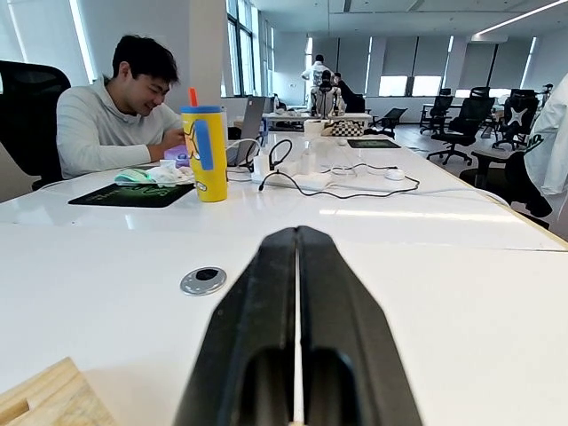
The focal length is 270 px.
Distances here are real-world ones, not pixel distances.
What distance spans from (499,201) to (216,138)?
65.7cm

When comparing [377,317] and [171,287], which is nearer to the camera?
[377,317]

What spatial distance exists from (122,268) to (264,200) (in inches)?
13.57

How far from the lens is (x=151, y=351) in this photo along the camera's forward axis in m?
0.257

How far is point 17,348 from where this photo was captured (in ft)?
0.841

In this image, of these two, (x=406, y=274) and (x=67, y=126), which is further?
(x=67, y=126)

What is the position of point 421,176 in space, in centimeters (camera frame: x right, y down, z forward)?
(41.1, -15.3, 84.2)

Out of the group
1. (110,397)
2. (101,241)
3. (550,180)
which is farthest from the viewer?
(550,180)

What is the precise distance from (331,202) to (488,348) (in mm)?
421

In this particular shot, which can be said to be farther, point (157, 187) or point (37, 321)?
point (157, 187)

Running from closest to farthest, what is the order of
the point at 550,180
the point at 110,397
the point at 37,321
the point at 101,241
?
1. the point at 110,397
2. the point at 37,321
3. the point at 101,241
4. the point at 550,180

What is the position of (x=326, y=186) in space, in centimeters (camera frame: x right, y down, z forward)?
(10.1, -10.6, 73.9)

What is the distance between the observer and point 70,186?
0.759 meters

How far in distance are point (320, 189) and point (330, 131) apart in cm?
122.0

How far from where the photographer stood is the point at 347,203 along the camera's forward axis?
63.1cm

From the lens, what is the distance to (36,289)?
34.2 centimetres

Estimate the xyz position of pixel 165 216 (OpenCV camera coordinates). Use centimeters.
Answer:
(-25.9, -1.7, 56.2)

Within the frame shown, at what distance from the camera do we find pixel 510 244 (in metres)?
0.445

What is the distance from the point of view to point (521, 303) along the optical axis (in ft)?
1.031

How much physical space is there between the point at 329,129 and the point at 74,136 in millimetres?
1385

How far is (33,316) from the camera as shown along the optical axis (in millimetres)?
297

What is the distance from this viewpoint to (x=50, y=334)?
274mm

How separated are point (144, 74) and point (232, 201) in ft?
2.445
